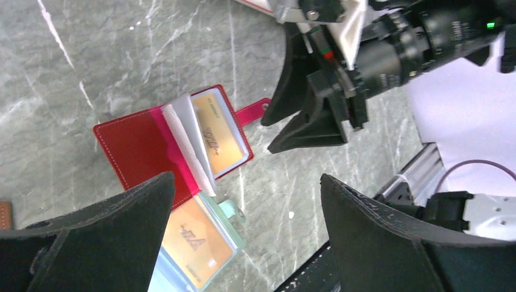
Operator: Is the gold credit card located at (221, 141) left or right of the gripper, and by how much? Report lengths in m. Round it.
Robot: About 0.04 meters left, I think.
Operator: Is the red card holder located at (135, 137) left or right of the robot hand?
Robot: Left for the red card holder.
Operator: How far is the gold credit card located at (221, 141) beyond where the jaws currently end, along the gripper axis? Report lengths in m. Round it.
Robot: It's 0.12 meters.
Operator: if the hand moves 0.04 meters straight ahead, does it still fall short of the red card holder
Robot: Yes.
